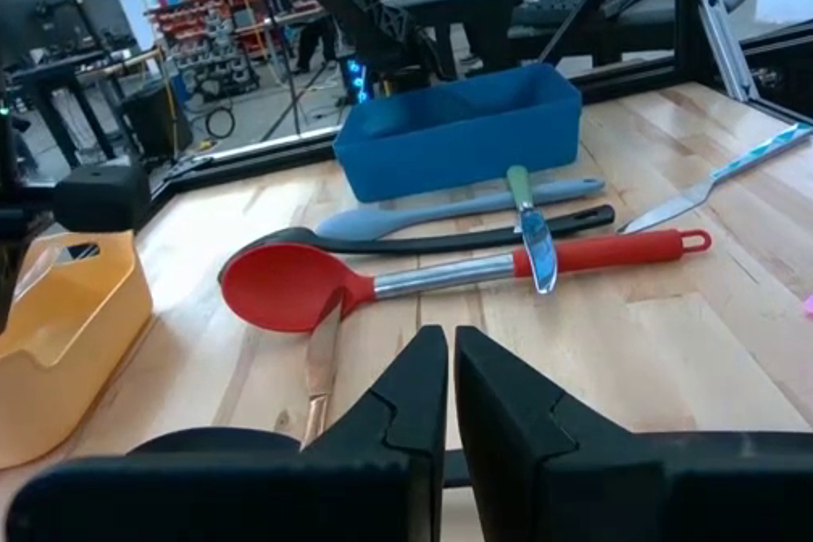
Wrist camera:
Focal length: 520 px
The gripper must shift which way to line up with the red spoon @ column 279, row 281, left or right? Left, that's it.
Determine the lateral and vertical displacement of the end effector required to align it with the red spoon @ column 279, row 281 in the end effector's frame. It's 0.100 meters to the left and 0.092 meters down.
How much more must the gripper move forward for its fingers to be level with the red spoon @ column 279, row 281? About 0.256 meters.
